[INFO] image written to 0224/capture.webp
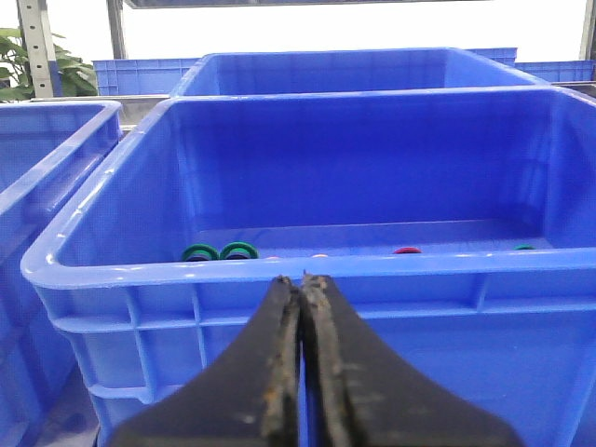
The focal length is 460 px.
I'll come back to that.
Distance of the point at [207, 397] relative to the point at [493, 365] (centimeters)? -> 21.8cm
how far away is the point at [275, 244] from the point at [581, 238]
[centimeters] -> 31.3cm
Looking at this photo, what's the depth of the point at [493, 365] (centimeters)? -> 24.2cm
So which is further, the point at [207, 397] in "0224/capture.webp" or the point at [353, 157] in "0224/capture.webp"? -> The point at [353, 157] in "0224/capture.webp"
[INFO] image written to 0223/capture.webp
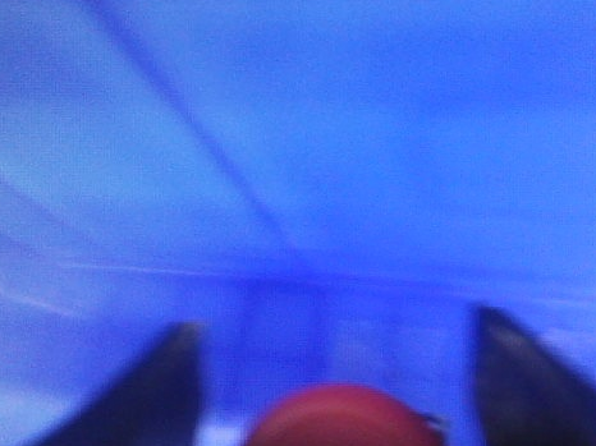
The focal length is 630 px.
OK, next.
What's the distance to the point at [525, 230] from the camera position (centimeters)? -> 13.5cm
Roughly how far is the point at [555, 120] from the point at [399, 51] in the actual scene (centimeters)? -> 2.9cm
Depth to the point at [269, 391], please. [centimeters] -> 18.4cm
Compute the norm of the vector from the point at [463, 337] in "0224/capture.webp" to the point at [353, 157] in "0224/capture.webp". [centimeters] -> 30.8cm
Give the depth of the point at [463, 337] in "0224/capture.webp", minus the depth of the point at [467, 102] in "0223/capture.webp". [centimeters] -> 13.5cm
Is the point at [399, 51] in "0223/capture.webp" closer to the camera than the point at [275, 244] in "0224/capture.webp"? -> Yep
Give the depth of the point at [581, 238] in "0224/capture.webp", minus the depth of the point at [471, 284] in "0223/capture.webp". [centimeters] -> 28.2cm
